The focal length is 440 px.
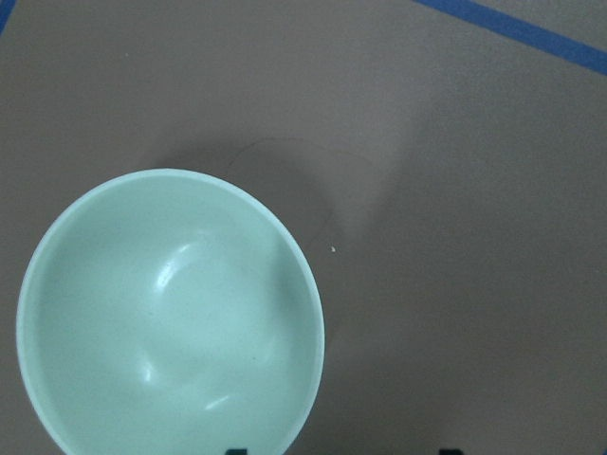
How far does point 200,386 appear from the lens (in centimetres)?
22.0

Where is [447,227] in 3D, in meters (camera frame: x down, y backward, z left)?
(0.001, -0.214, -0.070)

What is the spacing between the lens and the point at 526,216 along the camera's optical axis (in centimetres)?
20.8

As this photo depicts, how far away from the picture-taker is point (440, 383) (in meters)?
0.21

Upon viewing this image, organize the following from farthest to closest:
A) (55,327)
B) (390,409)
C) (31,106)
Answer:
(31,106), (390,409), (55,327)

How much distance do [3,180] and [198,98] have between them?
125 millimetres

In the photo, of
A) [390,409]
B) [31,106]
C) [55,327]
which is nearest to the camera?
[55,327]

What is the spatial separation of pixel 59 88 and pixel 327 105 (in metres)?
0.15

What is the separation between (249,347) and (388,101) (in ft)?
0.46

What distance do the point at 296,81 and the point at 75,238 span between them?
13.0cm

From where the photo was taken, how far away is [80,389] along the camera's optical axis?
7.78 inches

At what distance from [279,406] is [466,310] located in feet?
0.33

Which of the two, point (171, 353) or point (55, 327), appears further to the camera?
point (171, 353)

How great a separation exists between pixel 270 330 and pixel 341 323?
0.04 meters

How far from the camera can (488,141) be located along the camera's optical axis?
211mm

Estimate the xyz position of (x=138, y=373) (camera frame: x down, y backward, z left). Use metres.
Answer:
(0.074, -0.217, 0.082)

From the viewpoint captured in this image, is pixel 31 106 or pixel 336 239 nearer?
pixel 336 239

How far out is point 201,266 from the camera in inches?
8.74

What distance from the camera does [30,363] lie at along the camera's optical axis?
7.29 inches

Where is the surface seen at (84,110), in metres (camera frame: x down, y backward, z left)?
(-0.064, -0.243, 0.122)

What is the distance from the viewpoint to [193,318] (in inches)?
8.73

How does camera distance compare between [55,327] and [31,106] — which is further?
[31,106]

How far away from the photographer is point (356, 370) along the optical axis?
21.9cm
